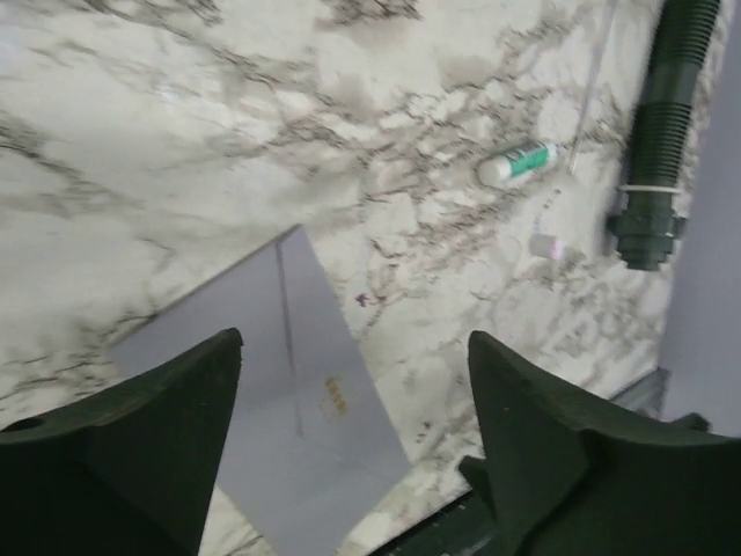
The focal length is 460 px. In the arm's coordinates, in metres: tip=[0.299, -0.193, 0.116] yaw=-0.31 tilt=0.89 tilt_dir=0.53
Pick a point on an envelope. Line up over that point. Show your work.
Envelope: pixel (315, 454)
Going straight down, the gripper lands at: (230, 282)
Error right in the image ≈ 0.048 m
Error up in the image ≈ -0.122 m
Image right, in the arm's axes = (cos(yaw), sin(yaw)) = (cos(-0.31), sin(-0.31)) = (0.952, -0.305)
Image up, in the arm's axes = (-sin(yaw), cos(yaw)) = (0.305, 0.952)
Move = error right * image right + error up * image up = 0.048 * (0.952, -0.305) + (-0.122) * (0.305, 0.952) = (0.008, -0.131) m
Goal = tip + move = (0.299, -0.193) + (0.008, -0.131) = (0.307, -0.324) m
Length of the move = sqrt(0.008^2 + (-0.131)^2) = 0.131 m
Lined up already (within 0.02 m)? 0.131 >= 0.02, so no
